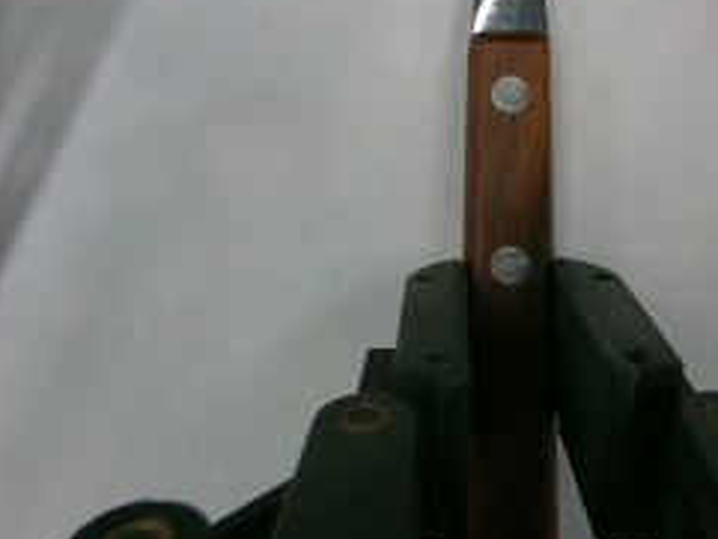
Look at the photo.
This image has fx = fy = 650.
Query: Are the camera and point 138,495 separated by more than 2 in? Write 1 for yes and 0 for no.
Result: 1
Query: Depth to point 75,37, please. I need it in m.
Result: 0.123
